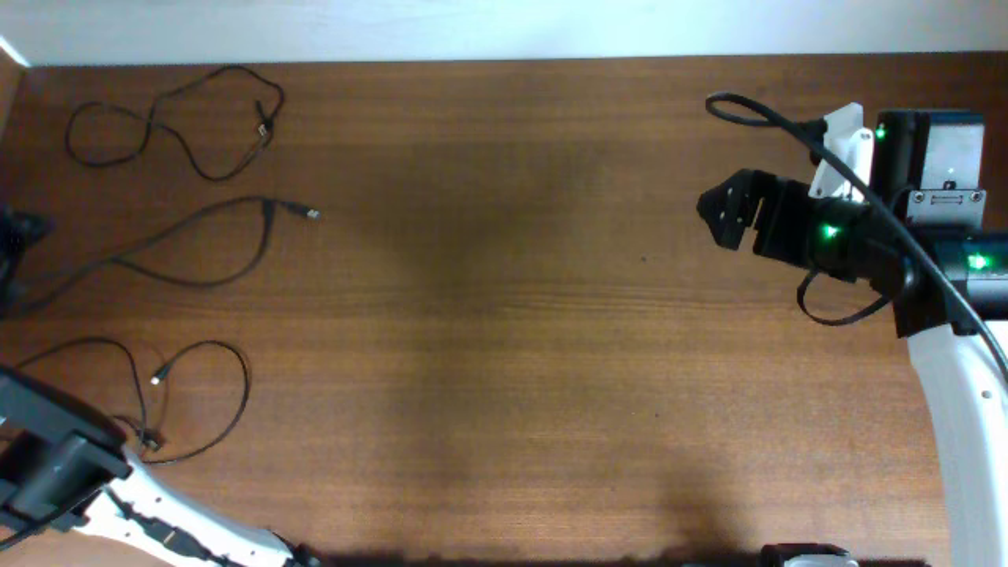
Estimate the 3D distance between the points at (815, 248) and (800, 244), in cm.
1.5
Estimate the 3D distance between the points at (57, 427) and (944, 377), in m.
0.60
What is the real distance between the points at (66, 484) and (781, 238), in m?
0.59
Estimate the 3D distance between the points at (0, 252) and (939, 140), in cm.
83.3
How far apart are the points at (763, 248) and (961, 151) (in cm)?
15.6
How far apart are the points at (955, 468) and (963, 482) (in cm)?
1.0
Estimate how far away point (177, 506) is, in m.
0.60
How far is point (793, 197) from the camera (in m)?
0.58
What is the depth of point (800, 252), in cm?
58.7
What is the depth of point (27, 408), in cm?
50.7
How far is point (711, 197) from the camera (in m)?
0.65
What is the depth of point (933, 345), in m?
0.43
